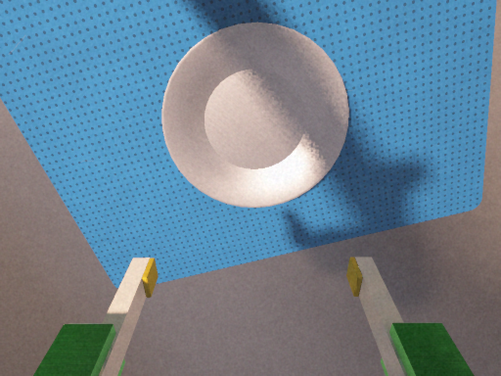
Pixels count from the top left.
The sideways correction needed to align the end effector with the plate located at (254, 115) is 0.4 cm right.
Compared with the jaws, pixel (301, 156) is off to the right.
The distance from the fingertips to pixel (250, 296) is 36.7 cm.
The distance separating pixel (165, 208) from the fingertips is 28.9 cm.
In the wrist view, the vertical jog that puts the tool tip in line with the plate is 0.6 cm up.
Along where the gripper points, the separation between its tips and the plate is 24.4 cm.
